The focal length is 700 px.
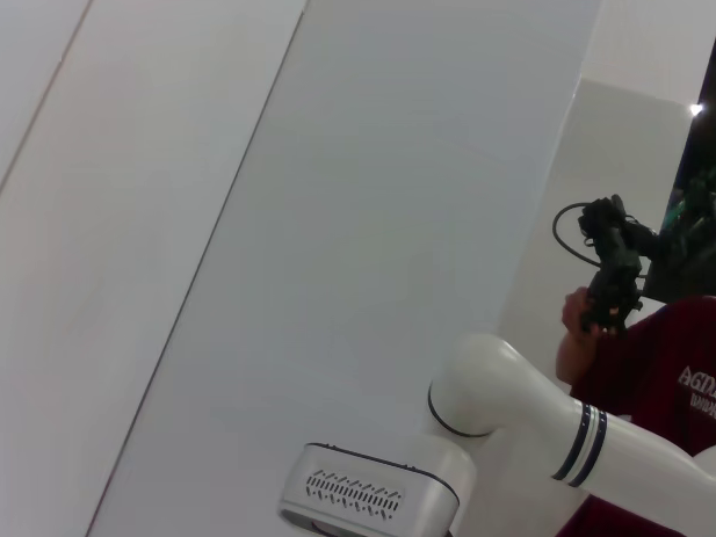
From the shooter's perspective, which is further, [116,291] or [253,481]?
[253,481]

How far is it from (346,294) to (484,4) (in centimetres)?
44.1

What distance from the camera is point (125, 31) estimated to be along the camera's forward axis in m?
0.63

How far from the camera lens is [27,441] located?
68.3 cm

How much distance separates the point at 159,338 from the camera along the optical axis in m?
0.88

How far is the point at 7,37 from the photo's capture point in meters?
0.50

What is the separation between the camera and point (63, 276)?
0.66 meters

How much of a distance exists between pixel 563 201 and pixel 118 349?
1.37 m

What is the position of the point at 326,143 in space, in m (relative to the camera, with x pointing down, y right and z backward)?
(-0.169, -0.042, -0.949)

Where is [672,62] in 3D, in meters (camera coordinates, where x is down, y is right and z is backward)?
(-0.555, 0.843, -1.925)

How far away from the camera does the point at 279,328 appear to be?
0.90m

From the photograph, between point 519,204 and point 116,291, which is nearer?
point 116,291

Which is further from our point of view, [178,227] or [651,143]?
[651,143]

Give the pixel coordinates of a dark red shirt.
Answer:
[672,371]

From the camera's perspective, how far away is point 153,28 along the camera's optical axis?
671 mm

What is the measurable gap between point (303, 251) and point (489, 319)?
0.827 feet

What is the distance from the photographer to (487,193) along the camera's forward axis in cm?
91.4

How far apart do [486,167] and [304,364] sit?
1.136 ft
